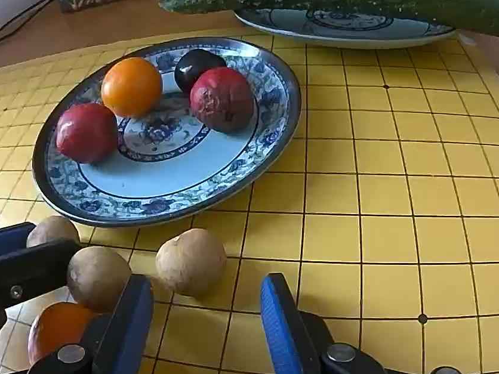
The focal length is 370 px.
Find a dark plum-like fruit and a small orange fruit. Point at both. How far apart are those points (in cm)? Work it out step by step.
Dark plum-like fruit: at (196, 62), depth ≈ 19.4 cm
Small orange fruit: at (133, 83), depth ≈ 19.1 cm
Gap across the image ≈ 3.6 cm
Depth gap = 19.4 − 19.1 = 0.3 cm
Total distance = √(gap across the image² + depth gap²) = √(3.6² + 0.3²) = 3.6 cm
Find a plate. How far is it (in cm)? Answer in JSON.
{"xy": [172, 167], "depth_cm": 17.8}
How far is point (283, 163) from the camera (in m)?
0.171
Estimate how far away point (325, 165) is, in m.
0.165
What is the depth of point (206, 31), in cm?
27.4
